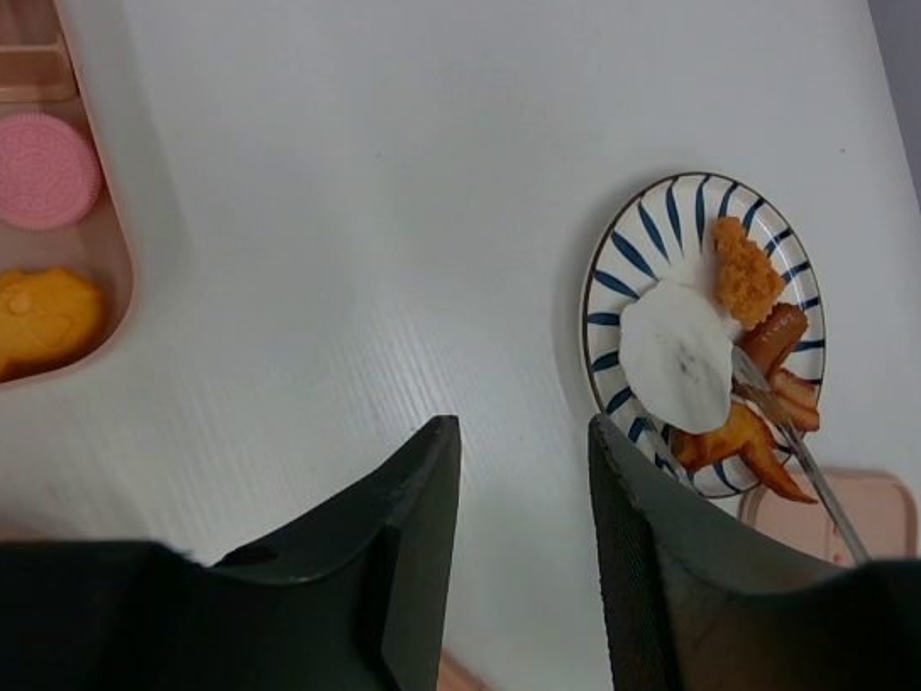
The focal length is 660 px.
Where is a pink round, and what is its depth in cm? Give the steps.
Location: (34, 168)
Edge pixels: (33, 114), (33, 229)
Span in the image = 229 − 114 = 115 px
Real span ≈ 4.2 cm
Distance = focal length × real span / span in the image = 660 × 4.2 / 115 = 24.1 cm
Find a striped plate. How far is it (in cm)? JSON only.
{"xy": [654, 243], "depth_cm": 40.4}
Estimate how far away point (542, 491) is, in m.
0.37
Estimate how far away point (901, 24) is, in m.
0.54
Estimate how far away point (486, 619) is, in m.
0.35
